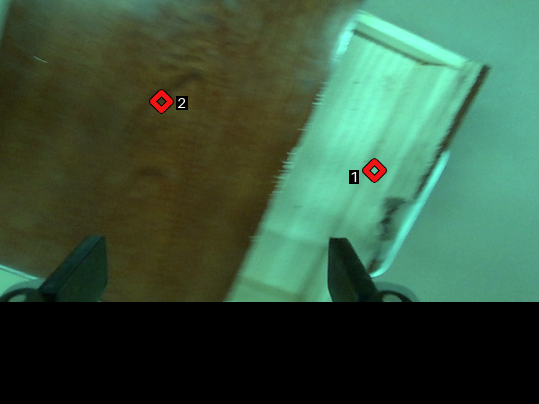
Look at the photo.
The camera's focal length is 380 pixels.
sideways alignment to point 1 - right 15.2 centimetres
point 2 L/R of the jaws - left
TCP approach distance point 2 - 14.7 centimetres
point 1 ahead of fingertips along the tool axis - 23.4 centimetres
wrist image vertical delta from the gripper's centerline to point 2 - up 6.0 centimetres
